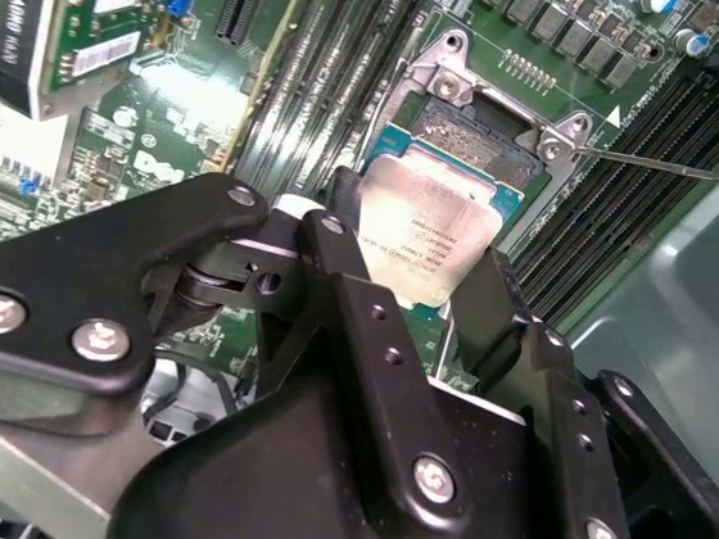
Please tell me the depth of the spot at x=262, y=90 as seen from the camera. Report lengths in cm. No need to be exact. -> 19
What is the depth value of the spot at x=428, y=211 (cm)? No need to be exact. -> 14
Camera-to-spot at x=311, y=162 range (cm)? No need to be exact. -> 20
Please tell me whether the spot at x=131, y=442 or the spot at x=634, y=48 is farther from the camera. -> spot at x=634, y=48
Report the depth value at the spot at x=337, y=0. Report lengths in cm. No need to be exact. -> 17
How far away does the spot at x=387, y=102 sit from the point where this was shot (cm)? No need to be exact. -> 19
